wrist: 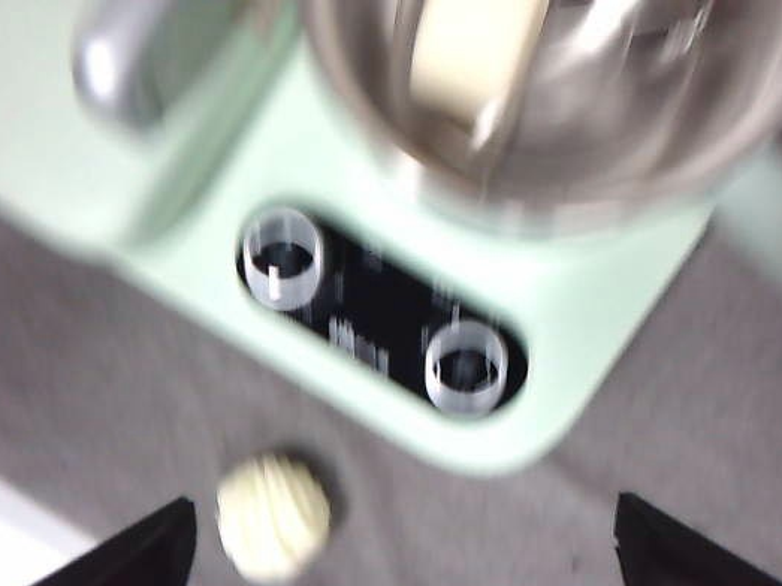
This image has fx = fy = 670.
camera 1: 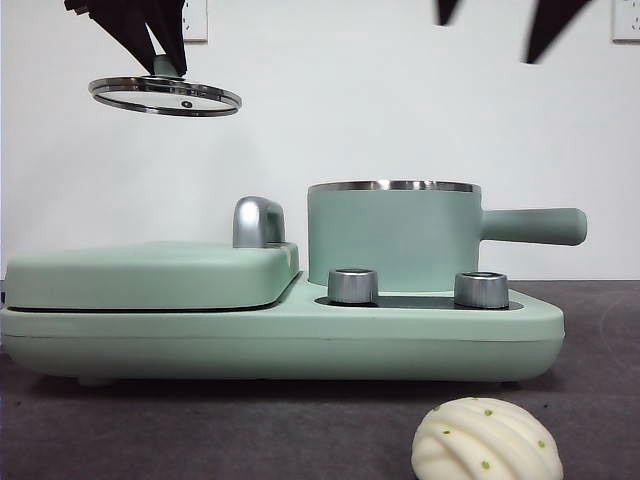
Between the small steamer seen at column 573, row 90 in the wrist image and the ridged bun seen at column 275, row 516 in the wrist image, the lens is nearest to the small steamer.
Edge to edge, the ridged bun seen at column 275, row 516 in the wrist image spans 5.7 cm.
